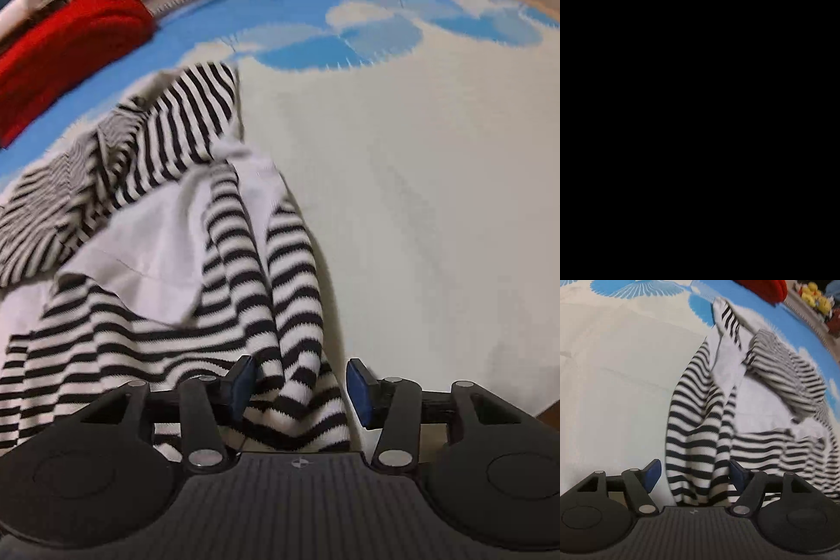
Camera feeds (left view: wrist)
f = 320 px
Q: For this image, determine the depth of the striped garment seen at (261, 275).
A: 0.193 metres
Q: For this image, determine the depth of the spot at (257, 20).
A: 0.502 metres
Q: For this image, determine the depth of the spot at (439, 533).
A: 0.033 metres
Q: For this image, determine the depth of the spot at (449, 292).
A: 0.181 metres
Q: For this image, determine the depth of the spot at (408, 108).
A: 0.268 metres
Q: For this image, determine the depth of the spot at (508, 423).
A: 0.061 metres
